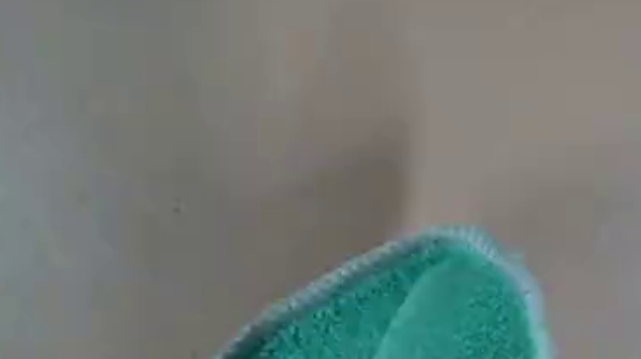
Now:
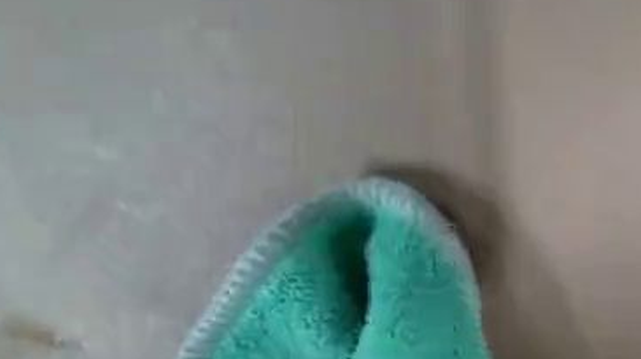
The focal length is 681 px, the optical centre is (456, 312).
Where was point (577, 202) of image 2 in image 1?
out of view
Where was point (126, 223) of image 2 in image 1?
out of view
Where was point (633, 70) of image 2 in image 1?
out of view
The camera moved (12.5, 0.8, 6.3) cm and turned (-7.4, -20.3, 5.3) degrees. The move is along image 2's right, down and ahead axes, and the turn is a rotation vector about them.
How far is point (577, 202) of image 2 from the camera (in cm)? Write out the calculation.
In image 1: out of view, so can't triangulate
Estimated depth ≈ 11.7 cm
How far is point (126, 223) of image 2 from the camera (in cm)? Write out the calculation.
In image 1: out of view, so can't triangulate
Estimated depth ≈ 15.2 cm
